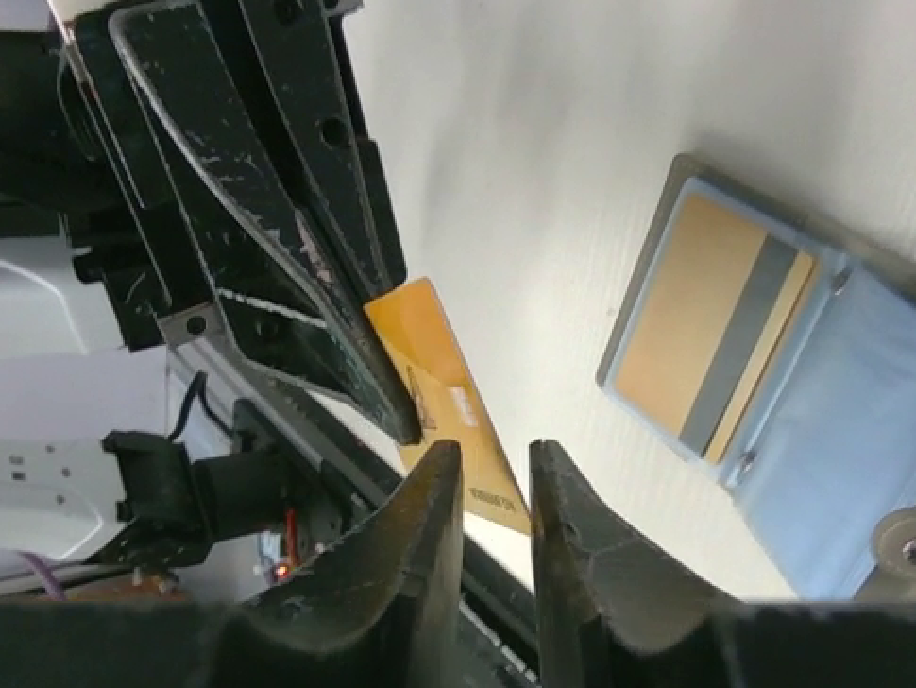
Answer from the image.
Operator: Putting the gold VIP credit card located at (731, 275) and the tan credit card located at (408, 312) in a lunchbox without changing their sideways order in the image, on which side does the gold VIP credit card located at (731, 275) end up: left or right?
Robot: right
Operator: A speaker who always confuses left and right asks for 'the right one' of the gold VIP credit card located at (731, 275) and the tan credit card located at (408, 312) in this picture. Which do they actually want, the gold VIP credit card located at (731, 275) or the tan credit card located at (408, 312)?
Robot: the tan credit card
